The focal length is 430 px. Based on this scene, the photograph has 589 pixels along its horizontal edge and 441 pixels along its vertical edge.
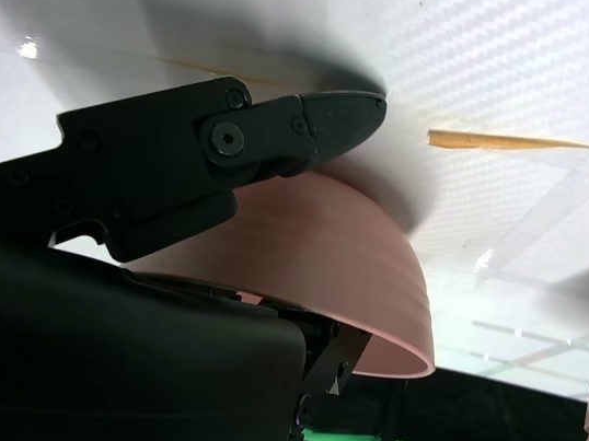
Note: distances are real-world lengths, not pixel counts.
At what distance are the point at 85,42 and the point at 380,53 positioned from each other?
9.5 centimetres

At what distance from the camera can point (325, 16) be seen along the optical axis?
0.357ft

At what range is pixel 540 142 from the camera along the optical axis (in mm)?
129

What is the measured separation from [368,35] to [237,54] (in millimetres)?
41

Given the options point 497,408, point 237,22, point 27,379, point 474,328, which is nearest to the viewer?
point 27,379

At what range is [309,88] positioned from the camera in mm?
134

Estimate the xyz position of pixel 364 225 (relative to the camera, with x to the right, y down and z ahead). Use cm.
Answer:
(2.2, 0.2, 13.5)

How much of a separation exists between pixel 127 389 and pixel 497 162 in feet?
0.425

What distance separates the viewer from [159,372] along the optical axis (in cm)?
6.7

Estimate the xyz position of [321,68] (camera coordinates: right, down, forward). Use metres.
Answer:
(0.008, -0.044, 0.125)

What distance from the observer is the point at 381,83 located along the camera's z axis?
124 millimetres

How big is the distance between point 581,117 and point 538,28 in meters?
0.035

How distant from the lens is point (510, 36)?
10.0cm

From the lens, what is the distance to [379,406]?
803 millimetres

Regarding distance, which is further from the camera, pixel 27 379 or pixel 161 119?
pixel 161 119

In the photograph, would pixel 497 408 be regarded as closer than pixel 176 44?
No

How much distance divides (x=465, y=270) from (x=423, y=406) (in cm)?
66.6

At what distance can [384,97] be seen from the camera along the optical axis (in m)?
0.127

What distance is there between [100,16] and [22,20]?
30 millimetres

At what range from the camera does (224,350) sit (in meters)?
0.074

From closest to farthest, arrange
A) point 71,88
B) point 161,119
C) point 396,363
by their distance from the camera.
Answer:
point 161,119 → point 71,88 → point 396,363

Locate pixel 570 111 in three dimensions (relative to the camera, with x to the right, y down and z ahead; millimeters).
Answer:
(77, -30, 115)

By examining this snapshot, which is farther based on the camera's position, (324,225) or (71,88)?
(71,88)
